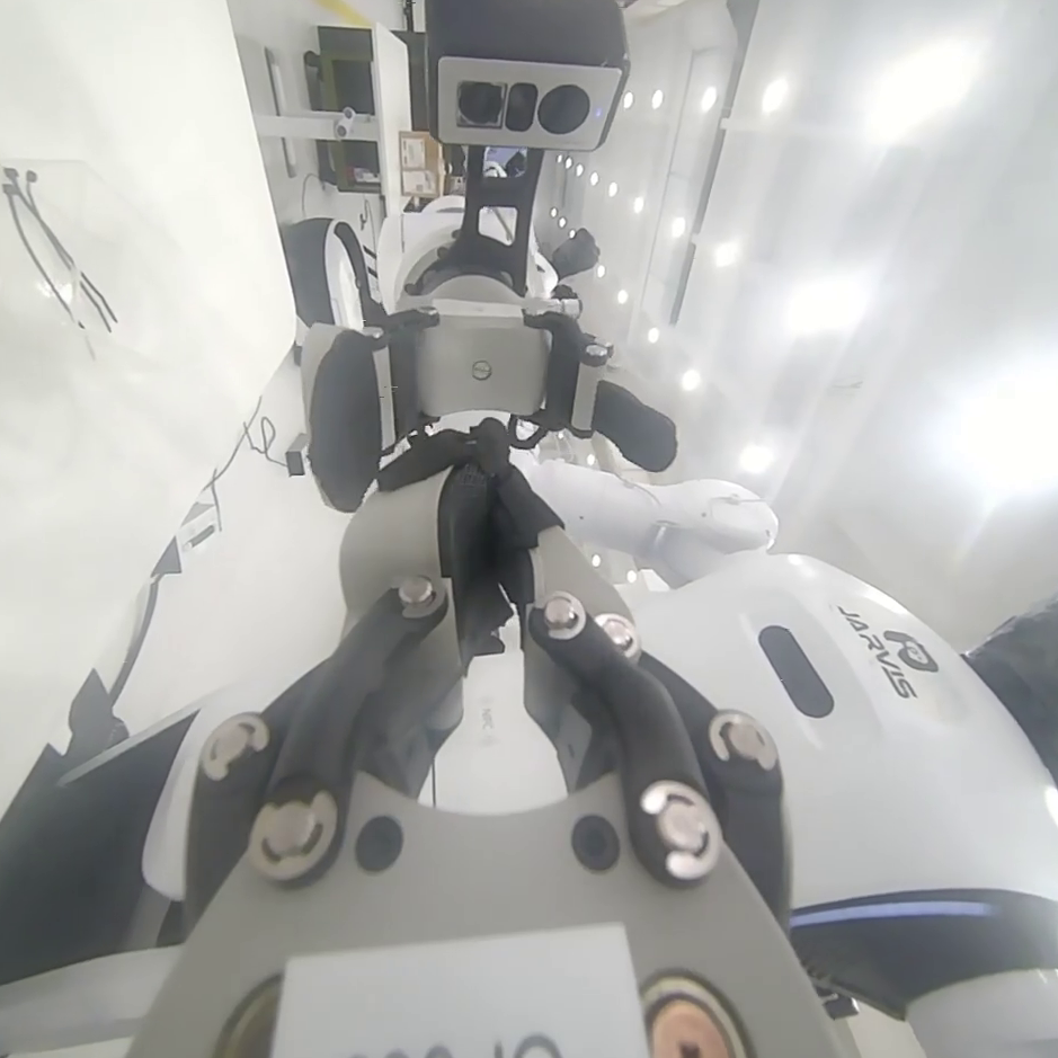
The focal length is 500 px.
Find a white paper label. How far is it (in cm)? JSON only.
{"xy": [545, 1007], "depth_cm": 4.8}
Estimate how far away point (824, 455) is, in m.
4.22
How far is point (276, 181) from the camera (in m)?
2.35
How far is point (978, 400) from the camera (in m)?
3.17
